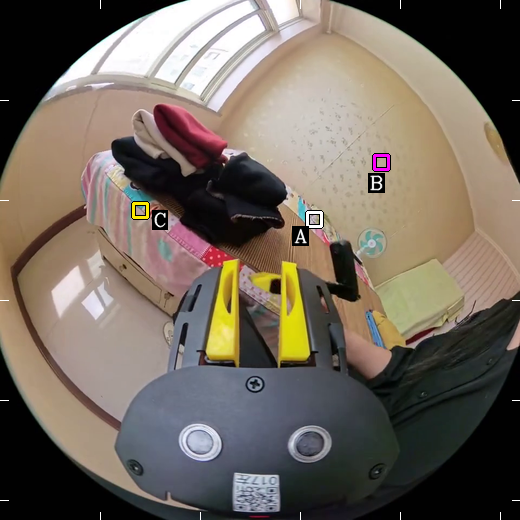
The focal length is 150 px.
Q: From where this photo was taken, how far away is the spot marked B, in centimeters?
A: 127 cm
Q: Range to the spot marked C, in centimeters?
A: 35 cm
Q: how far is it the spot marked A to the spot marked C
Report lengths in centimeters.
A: 151 cm
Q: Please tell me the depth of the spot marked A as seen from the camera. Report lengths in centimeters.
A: 151 cm
